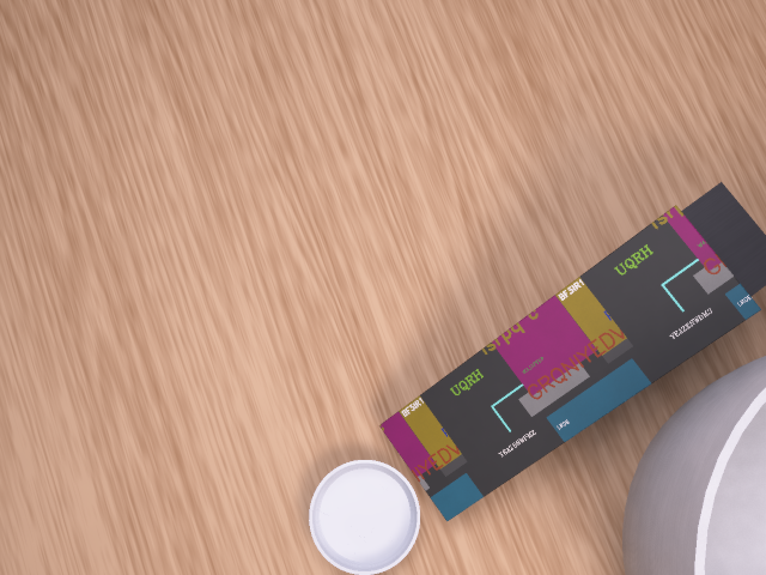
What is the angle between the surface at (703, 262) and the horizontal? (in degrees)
24 degrees
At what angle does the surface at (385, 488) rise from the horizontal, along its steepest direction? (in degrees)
0 degrees
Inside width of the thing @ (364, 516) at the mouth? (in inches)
2.6 inches
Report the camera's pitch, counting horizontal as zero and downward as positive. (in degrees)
79 degrees
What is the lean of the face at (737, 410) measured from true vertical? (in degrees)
0 degrees
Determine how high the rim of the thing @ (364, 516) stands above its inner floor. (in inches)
0.5 inches
